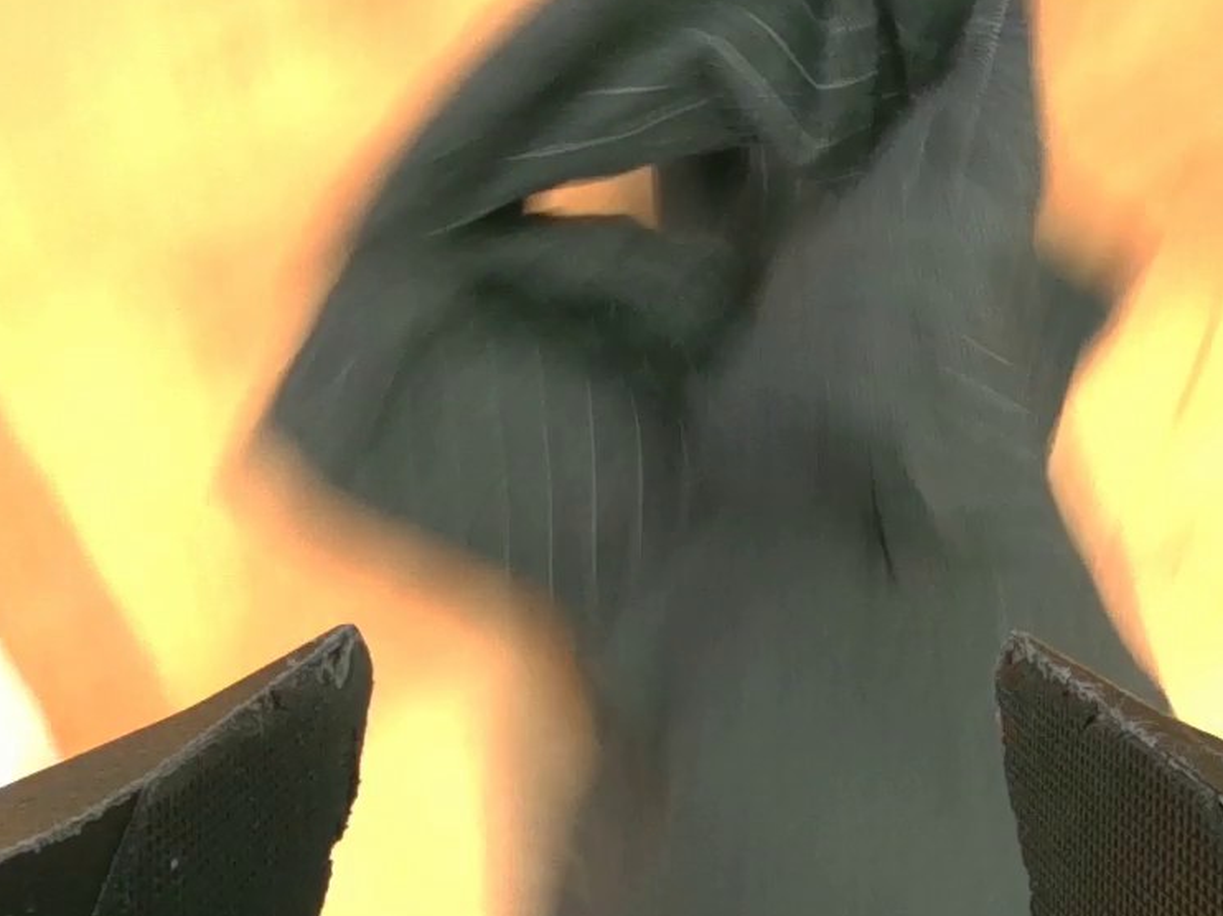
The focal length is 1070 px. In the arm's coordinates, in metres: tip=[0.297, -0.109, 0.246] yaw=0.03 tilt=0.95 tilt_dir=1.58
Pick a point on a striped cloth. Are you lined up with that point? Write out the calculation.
Striped cloth: pixel (805, 668)
Going straight down, the gripper lands at: (663, 632)
Error right in the image ≈ 0.053 m
Error up in the image ≈ -0.013 m
Image right, in the arm's axes = (cos(yaw), sin(yaw)) = (cos(0.03), sin(0.03)) = (1.000, 0.030)
Image up, in the arm's axes = (-sin(yaw), cos(yaw)) = (-0.030, 1.000)
Move = error right · image right + error up · image up = 0.053 · (1.000, 0.030) + (-0.013) · (-0.030, 1.000) = (0.053, -0.011) m
Goal = tip + move = (0.297, -0.109) + (0.053, -0.011) = (0.350, -0.120) m
Distance to move = √(0.053² + (-0.011)²) = 0.054 m
Lined up (within 0.02 m)? 0.054 ≥ 0.02, so no
